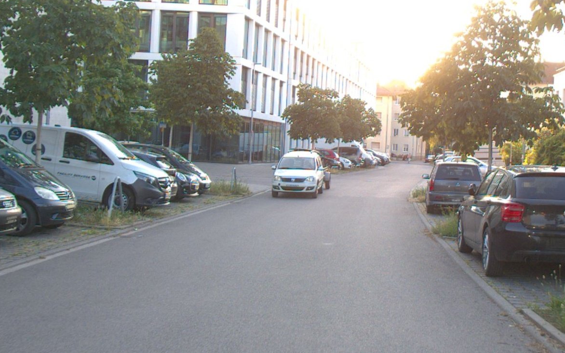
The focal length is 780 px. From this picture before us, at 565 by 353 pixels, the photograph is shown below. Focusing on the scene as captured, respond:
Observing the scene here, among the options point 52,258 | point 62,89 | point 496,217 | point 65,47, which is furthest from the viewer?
point 65,47

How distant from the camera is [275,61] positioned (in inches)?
2572

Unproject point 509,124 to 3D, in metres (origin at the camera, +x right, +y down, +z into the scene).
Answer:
(4.65, -1.02, 15.67)

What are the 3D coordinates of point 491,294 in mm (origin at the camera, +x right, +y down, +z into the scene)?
(2430, 1314, 8944)

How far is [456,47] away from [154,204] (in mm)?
7350

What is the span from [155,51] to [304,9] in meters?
21.6

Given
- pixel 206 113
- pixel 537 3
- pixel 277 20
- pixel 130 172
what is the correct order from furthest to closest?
pixel 277 20
pixel 206 113
pixel 130 172
pixel 537 3

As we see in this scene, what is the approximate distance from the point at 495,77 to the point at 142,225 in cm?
785

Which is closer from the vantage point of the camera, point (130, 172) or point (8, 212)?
point (8, 212)

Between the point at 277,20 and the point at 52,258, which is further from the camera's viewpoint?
the point at 277,20

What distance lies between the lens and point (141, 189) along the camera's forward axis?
1811 centimetres

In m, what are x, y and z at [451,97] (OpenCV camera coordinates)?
(3.47, -1.56, 15.76)

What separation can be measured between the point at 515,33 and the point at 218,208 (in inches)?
421

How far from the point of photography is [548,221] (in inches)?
372

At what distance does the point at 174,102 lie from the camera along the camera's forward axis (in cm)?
2996

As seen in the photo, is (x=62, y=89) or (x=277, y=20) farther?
(x=277, y=20)

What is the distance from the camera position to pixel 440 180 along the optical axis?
21521 mm

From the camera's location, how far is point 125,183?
18.1 meters

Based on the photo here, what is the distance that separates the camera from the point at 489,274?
10194mm

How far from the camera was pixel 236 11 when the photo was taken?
54.8 m

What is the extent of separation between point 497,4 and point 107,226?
9123 millimetres

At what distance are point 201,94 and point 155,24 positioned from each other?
29.6 m

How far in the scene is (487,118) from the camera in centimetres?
1576
